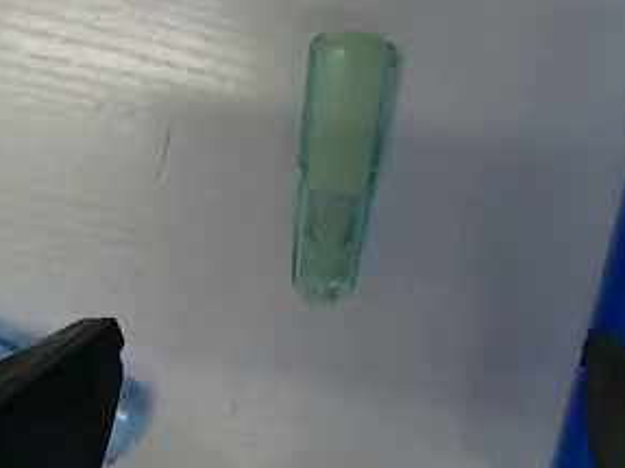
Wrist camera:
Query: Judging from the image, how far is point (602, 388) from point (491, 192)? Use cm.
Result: 15.5 centimeters
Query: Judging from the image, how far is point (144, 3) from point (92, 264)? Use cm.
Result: 8.3 centimeters
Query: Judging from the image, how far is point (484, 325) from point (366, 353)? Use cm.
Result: 4.1 centimeters
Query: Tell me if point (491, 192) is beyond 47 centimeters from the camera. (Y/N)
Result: N
